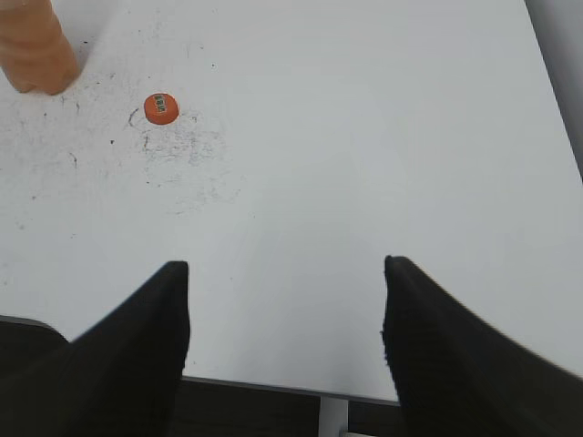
Prompt: Which is nearer to us in this shot, pixel (248,360) or pixel (206,416)? Tell me briefly.
Response: It looks like pixel (248,360) is nearer.

Prompt: Assess if pixel (97,273) is at a larger distance from the camera than pixel (568,146). Write 1 for yes and 0 for no.
Response: 0

Prompt: I need to know which is nearer the camera, pixel (205,205) or pixel (433,140). Tell me briefly.
Response: Pixel (205,205), it seems.

Prompt: What's the depth to pixel (52,138)? Give it in inches. Tell me briefly.
Response: That's 15.5 inches.

Prompt: How far is pixel (568,146) from pixel (206,416)? Give it in inches. Tell me briefly.
Response: Close to 33.2 inches.

Prompt: Taking depth into account, what's the distance between pixel (52,138) and pixel (97,273)? Give it in inches. Tell me briefly.
Response: I get 5.5 inches.

